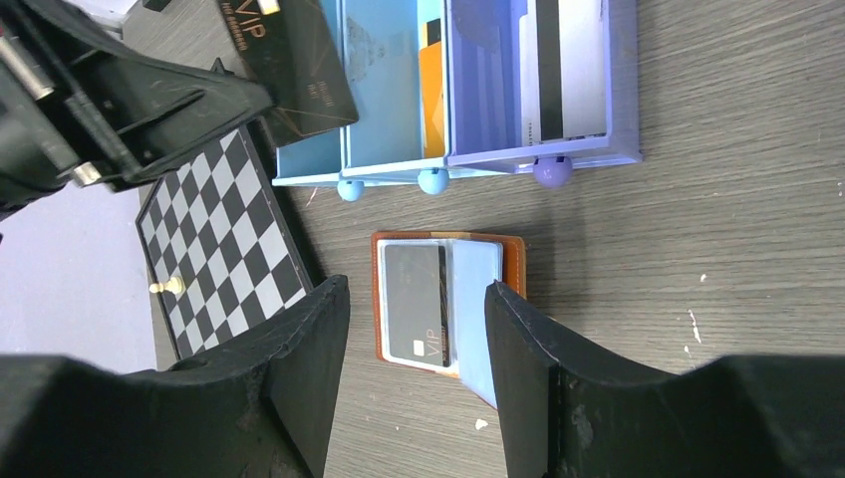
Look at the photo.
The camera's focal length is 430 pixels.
Q: Could the gripper sweep through the whole right half of the photo and hit the part of the chessboard @ (218, 241)?
A: No.
Q: With the gripper at the image centre, which of its sides is more likely to bump the chessboard @ (218, 241), right or left?
A: Left.
